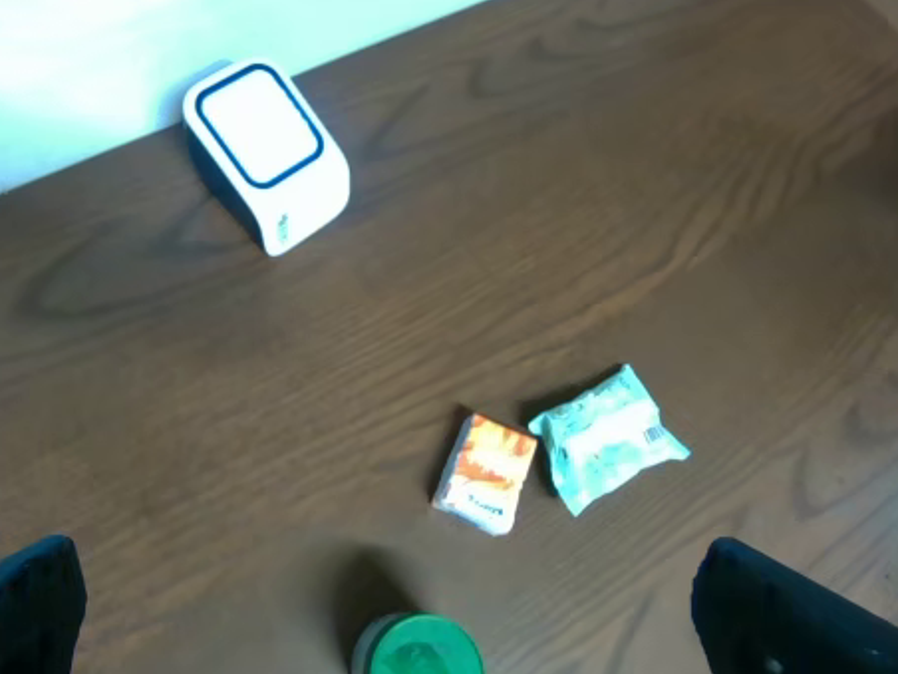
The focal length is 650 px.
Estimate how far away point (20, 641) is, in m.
0.085
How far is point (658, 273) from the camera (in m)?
0.585
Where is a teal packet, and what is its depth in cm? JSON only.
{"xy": [608, 438], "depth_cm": 49.1}
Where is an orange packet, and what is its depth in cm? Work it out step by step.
Pixel: (489, 474)
Opposite edges: (467, 521), (507, 426)
Span in pixels = sqrt((507 - 467)^2 + (521 - 426)^2) = 103 px
True span ≈ 7.4 cm
Distance = focal length * true span / span in pixels = 650 * 7.4 / 103 = 46.7 cm
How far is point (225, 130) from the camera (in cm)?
47.0
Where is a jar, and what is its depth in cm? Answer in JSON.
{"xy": [424, 665], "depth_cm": 35.7}
